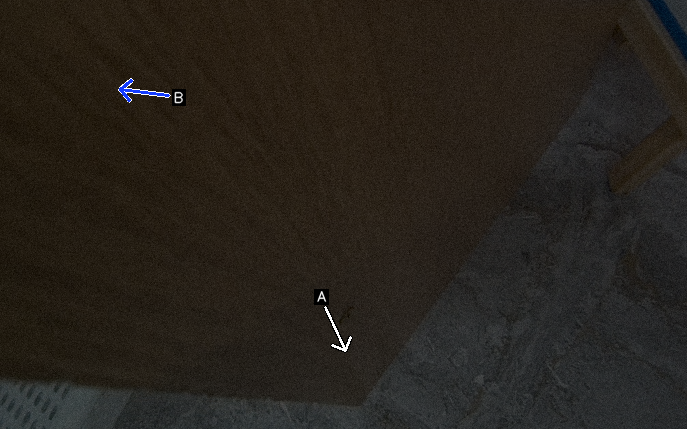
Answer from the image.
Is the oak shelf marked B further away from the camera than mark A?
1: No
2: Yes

1

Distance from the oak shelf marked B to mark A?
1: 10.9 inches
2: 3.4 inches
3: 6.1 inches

3

